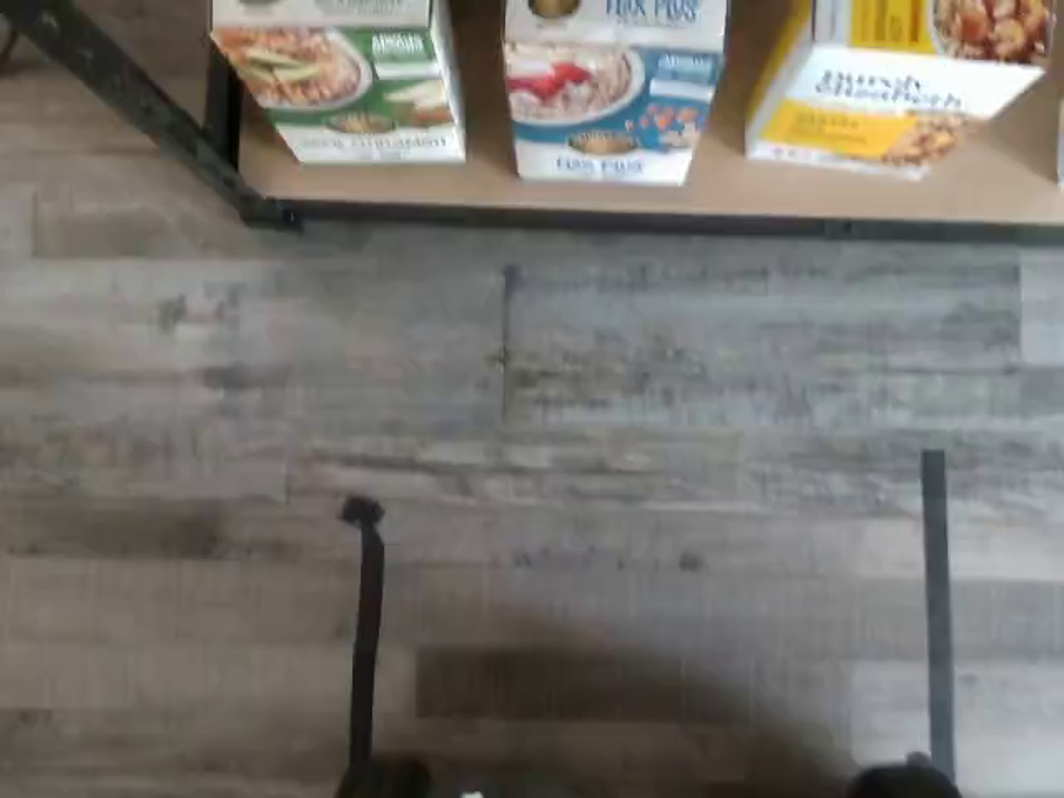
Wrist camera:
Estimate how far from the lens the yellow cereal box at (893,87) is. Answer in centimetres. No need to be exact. 60 cm.
